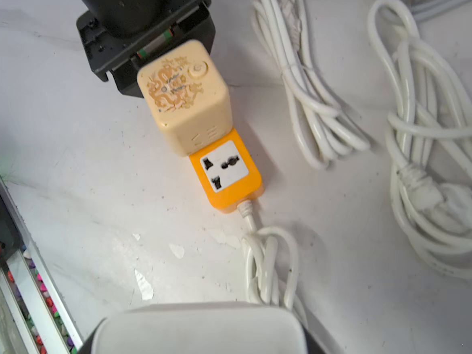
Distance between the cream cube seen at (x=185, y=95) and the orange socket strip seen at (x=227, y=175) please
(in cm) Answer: 7.0 cm
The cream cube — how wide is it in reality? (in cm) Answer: 5.8 cm
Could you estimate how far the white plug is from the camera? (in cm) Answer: 18.3 cm
